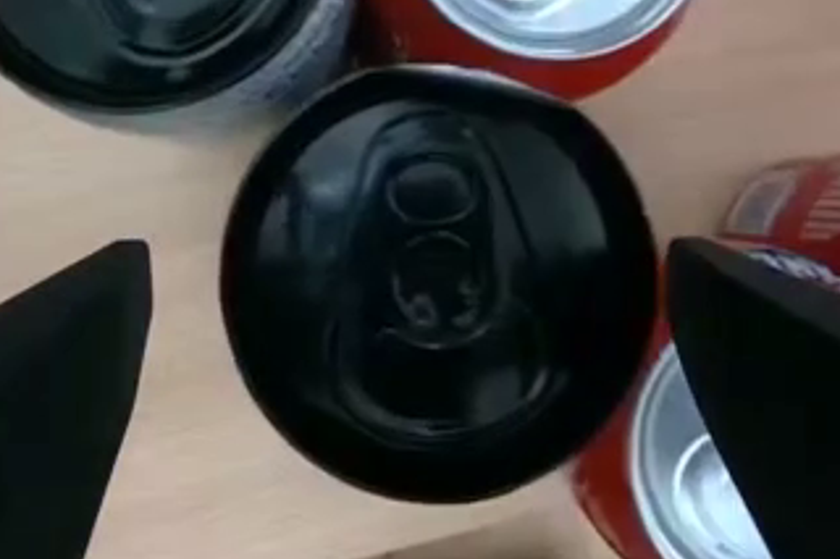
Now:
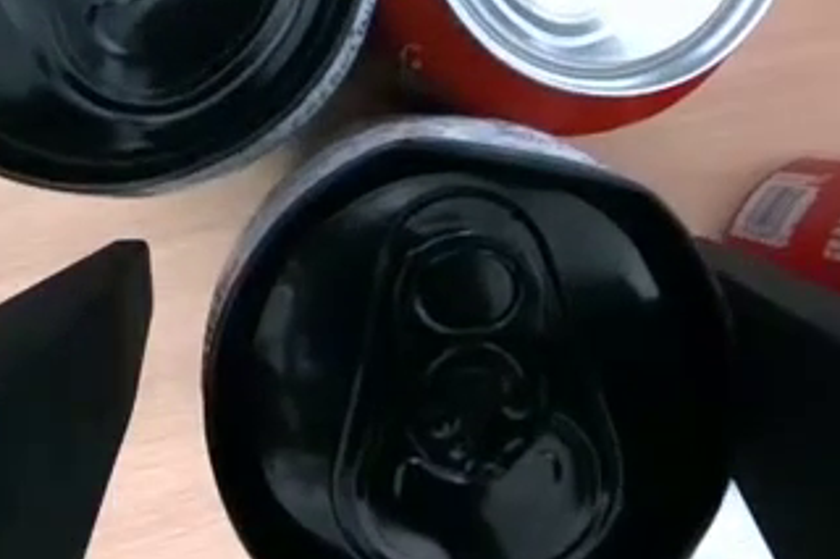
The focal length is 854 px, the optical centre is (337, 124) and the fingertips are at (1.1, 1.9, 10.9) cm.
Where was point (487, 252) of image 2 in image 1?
[447, 160]
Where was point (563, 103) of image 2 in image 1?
[523, 69]
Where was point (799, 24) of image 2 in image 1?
[787, 38]
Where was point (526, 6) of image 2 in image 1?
out of view
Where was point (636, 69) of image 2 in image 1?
[586, 38]
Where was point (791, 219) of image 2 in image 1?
[774, 209]
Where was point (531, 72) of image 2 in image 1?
[495, 42]
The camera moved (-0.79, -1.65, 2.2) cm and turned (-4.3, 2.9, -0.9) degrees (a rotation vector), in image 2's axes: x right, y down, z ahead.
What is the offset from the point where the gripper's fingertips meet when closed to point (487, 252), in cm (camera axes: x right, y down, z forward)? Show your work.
Same point in image 1: (447, 160)
Lens distortion: small
With the camera's turn undone = (447, 160) rotated by (4.3, -2.9, 0.9) degrees = (403, 97)
Disparity in y = 97 - 252 = -155 px
Pixels from centre = 97 - 124 = -27 px
Depth = (focal length * move down - pixels from centre * move ahead) / disparity = (854 * (-1.65) - (-27) * 2.2) / (-155) = (-1409.1 - (-59.4)) / (-155) = -1349.7 / (-155) = 8.7 cm
Right of the camera = (x - centre x) * depth / focal length = (487 - 337) * 8.7 / 854 = 1.5 cm
Down from the camera = (y - centre y) * depth / focal length = (252 - 124) * 8.7 / 854 = 1.3 cm
Offset = (right, down, depth) - fingertips = (1.5, 1.3, 8.7) - (1.1, 1.9, 10.9) = (0.4, -0.6, -2.2) cm
Between the fingers? maybe
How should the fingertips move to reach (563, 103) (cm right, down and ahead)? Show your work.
Same point in image 1: (523, 69)
Lens distortion: small
With the camera's turn undone = (523, 69) rotated by (4.3, -2.9, 0.9) degrees = (481, 8)
Disparity in y = 8 - 103 = -95 px
Pixels from centre = 8 - 124 = -116 px
Depth = (focal length * move down - pixels from centre * move ahead) / disparity = (854 * (-1.65) - (-116) * 2.2) / (-95) = (-1409.1 - (-255.2)) / (-95) = -1153.9 / (-95) = 12.1 cm
Right of the camera = (x - centre x) * depth / focal length = (563 - 337) * 12.1 / 854 = 3.2 cm
Down from the camera = (y - centre y) * depth / focal length = (103 - 124) * 12.1 / 854 = -0.3 cm
Offset = (right, down, depth) - fingertips = (3.2, -0.3, 12.1) - (1.1, 1.9, 10.9) = (2.1, -2.2, 1.2) cm
Between the fingers? no
